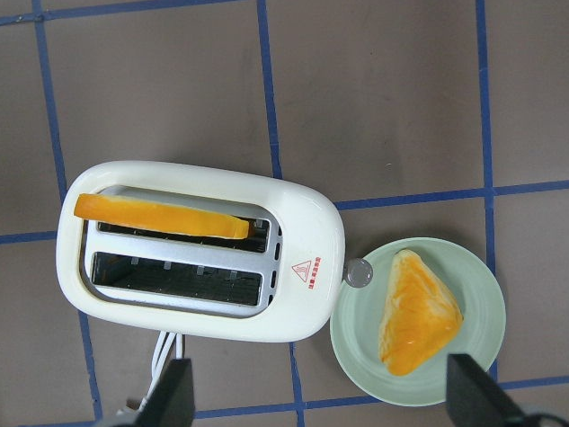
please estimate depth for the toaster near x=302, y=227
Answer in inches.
12 in
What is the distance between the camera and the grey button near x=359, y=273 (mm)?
340 mm
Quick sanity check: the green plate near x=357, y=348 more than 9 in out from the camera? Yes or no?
Yes
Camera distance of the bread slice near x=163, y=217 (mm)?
238 mm
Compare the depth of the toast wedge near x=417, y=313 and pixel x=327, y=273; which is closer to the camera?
Pixel x=327, y=273
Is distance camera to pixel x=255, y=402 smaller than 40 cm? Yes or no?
No
